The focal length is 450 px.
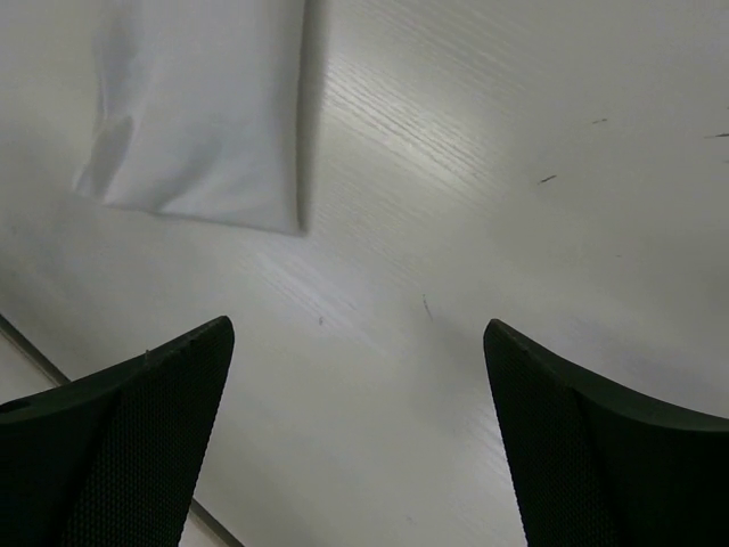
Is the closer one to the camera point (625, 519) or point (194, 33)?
point (625, 519)

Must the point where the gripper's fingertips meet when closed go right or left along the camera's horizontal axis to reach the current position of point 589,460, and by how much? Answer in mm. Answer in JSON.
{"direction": "right", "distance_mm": 42}

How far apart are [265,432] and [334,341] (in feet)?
0.305

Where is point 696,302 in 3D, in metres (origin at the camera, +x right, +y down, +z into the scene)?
(0.157, 0.016, 0.216)

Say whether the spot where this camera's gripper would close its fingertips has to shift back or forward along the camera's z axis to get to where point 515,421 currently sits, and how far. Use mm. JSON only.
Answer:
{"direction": "back", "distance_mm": 35}

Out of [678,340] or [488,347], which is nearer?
[488,347]

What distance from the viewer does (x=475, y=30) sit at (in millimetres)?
234

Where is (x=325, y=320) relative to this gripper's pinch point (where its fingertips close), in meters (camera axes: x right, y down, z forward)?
(-0.026, 0.014, 0.141)

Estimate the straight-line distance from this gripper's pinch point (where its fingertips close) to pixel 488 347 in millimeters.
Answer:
43

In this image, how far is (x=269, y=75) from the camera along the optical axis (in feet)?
0.840

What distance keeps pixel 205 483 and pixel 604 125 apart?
0.368 metres

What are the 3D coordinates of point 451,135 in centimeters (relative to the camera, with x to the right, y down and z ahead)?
(4.2, -7.5, 24.6)

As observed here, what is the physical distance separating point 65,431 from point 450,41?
9.57 inches

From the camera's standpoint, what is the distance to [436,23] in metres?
0.241

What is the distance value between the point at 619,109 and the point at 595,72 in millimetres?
22

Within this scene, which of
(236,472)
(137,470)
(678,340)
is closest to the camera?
(137,470)

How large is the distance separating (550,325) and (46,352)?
1.386ft

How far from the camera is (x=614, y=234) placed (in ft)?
0.737

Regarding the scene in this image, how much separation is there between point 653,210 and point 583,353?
81mm

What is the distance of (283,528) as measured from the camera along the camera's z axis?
0.328m

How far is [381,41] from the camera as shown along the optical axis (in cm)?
25.3

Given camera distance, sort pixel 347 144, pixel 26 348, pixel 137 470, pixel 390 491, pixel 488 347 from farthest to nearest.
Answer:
pixel 26 348, pixel 390 491, pixel 347 144, pixel 488 347, pixel 137 470

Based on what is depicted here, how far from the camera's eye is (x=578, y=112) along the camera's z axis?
0.731 feet

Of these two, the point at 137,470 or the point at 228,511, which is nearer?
the point at 137,470

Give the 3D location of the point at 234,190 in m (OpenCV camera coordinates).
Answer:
(-0.091, -0.051, 0.287)

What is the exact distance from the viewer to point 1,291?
0.408 m

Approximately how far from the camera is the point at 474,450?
0.266 m
